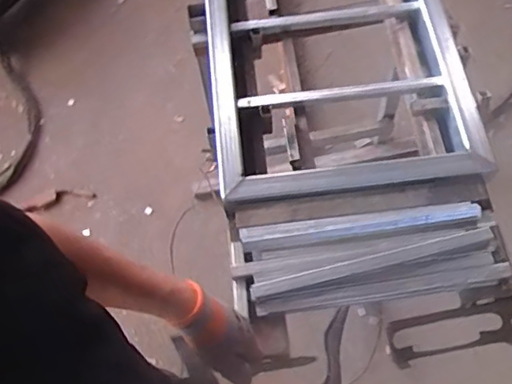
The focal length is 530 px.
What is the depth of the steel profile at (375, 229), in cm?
84.7
